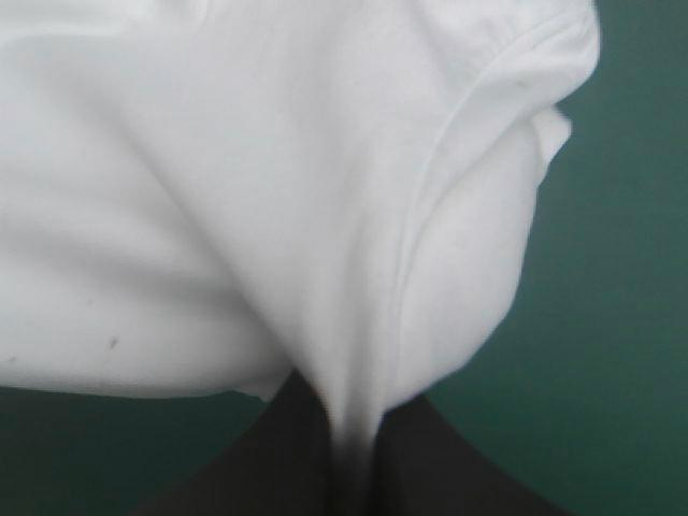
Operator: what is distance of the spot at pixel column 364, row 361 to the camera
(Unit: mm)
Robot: 103
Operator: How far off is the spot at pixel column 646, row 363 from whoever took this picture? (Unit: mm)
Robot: 250
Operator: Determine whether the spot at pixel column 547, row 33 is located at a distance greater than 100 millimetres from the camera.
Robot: Yes.
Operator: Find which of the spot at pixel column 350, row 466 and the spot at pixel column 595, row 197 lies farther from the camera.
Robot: spot at pixel column 595, row 197
